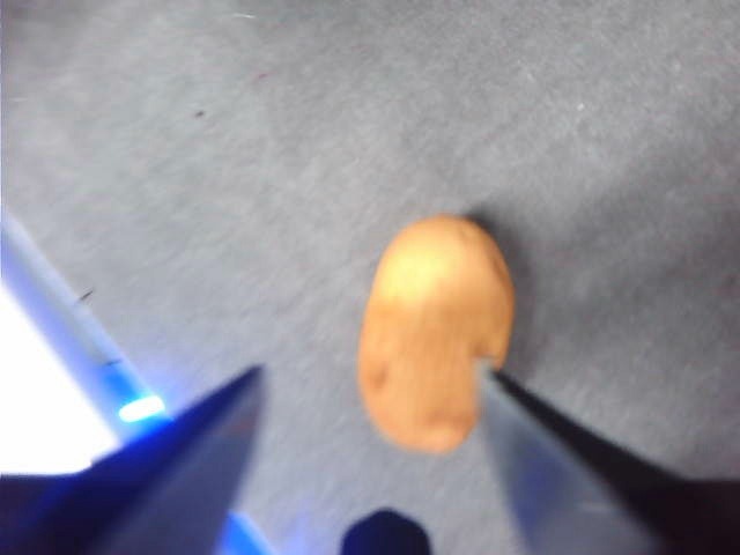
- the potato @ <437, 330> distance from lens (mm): 192
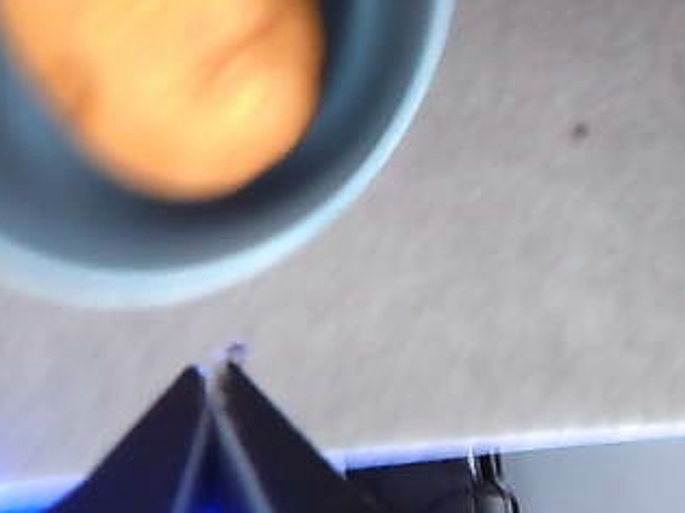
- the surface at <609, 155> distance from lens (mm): 233
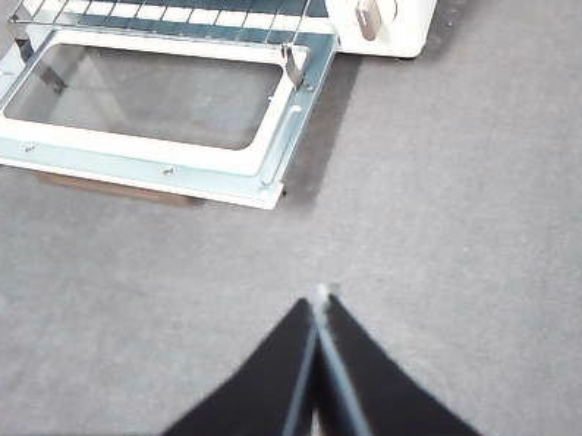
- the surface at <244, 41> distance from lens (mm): 537
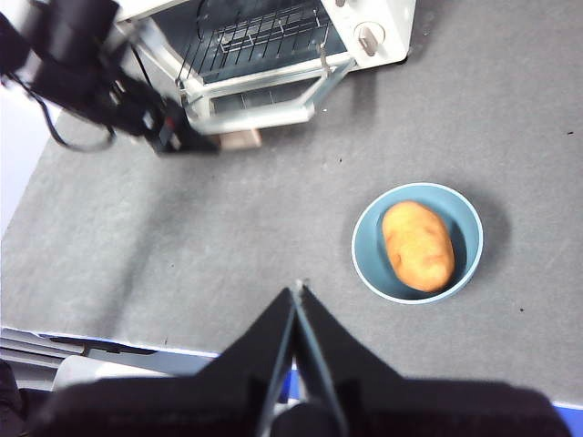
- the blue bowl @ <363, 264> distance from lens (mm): 407
